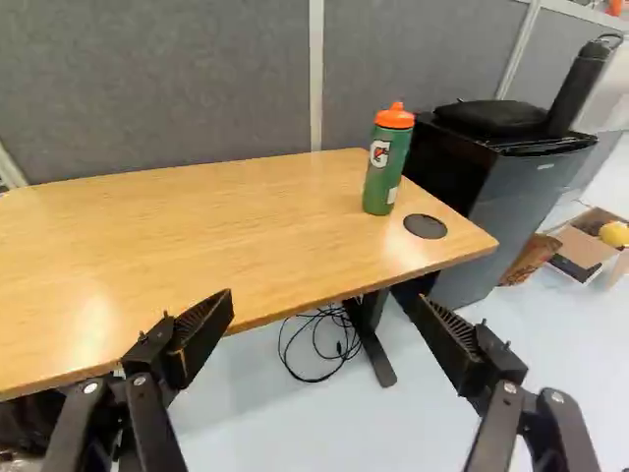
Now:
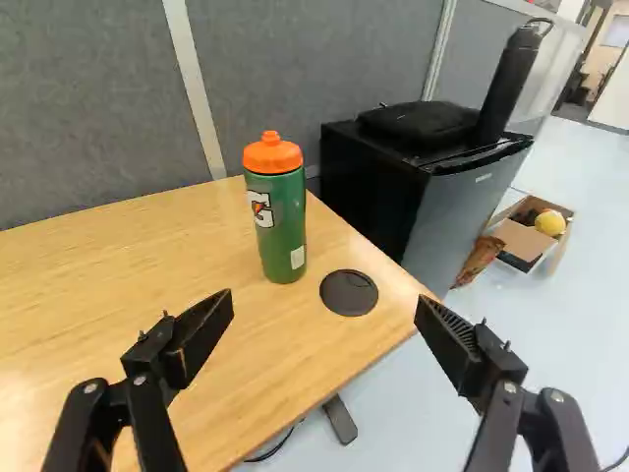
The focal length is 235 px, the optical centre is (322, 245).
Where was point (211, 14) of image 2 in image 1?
[338, 23]
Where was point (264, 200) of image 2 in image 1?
[386, 146]
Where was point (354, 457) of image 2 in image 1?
[391, 399]
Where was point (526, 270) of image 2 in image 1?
[582, 280]
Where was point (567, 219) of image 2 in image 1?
out of view
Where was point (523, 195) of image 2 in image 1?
[590, 208]
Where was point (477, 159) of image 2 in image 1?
[541, 150]
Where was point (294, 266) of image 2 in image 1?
[388, 201]
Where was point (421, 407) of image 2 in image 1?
hidden
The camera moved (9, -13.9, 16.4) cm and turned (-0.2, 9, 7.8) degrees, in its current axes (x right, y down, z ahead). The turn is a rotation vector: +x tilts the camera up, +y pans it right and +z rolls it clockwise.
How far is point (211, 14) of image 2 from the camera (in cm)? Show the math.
Match in image 1: (338, 23)
Lens distortion: too large to triangulate
Depth ≈ 47.5 cm
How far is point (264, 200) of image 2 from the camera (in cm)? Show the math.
Match in image 1: (386, 146)
Lens distortion: small
Without the rotation = (386, 146) rotated by (0.2, -9, -7.8) degrees = (334, 142)
Disparity in x = 334 − 264 = 70 px
Pixels from centre = 334 − 322 = 12 px
Depth = (focal length × move right − pixels from centre × move ahead) / disparity = (235 × 9 − 12 × 16.4) / 70 = (2115 − 196.8) / 70 = 1918.2 / 70 = 27.4 cm
